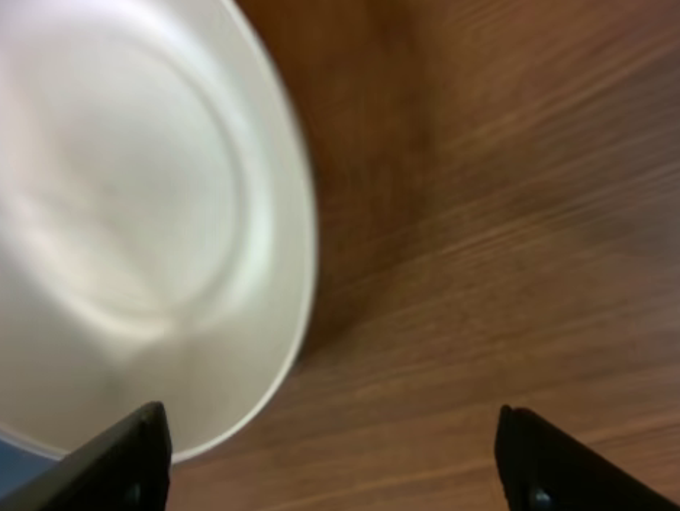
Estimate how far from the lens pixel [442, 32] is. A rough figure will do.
0.15m

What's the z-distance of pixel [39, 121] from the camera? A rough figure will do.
0.20m

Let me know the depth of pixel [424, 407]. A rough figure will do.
0.20m

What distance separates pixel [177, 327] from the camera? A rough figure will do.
0.22m

